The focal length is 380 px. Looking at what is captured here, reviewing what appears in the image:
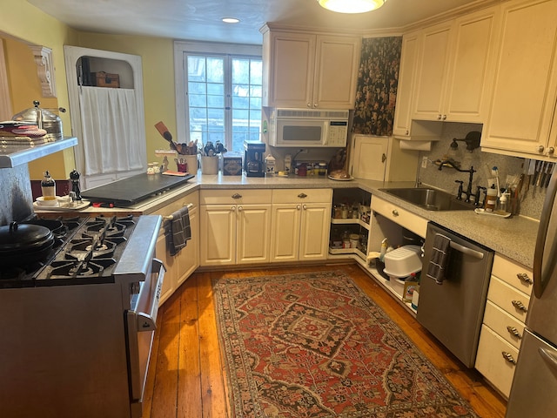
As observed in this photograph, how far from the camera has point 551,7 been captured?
6.66 feet

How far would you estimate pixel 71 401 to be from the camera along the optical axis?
5.00 feet

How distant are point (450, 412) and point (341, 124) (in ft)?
8.48

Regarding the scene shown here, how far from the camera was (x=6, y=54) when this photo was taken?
3.22 metres

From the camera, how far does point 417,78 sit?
10.5ft

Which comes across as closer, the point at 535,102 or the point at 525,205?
the point at 535,102

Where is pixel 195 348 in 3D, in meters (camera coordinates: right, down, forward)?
(-0.55, 0.93, 2.51)

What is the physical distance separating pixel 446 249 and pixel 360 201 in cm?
172

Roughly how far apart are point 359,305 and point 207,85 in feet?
10.2

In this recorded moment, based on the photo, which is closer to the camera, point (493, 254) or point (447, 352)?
point (493, 254)

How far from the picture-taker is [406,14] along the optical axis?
2945mm

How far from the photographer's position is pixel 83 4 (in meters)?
2.95

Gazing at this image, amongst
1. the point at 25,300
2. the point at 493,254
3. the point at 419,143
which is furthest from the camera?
the point at 419,143

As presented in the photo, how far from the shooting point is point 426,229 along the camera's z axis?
103 inches

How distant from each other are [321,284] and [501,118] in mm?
1943

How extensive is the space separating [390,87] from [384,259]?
1.58 meters

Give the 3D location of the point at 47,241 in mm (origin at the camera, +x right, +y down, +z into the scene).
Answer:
(-966, 136, 1581)

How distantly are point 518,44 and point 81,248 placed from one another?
2.64 metres

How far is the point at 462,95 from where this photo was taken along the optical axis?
2.71 m

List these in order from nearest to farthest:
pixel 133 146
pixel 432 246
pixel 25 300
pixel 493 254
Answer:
pixel 25 300, pixel 493 254, pixel 432 246, pixel 133 146

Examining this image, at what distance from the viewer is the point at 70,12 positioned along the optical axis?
3.22m

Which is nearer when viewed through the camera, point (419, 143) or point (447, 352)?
point (447, 352)

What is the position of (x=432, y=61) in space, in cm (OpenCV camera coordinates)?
(123, -118, 303)
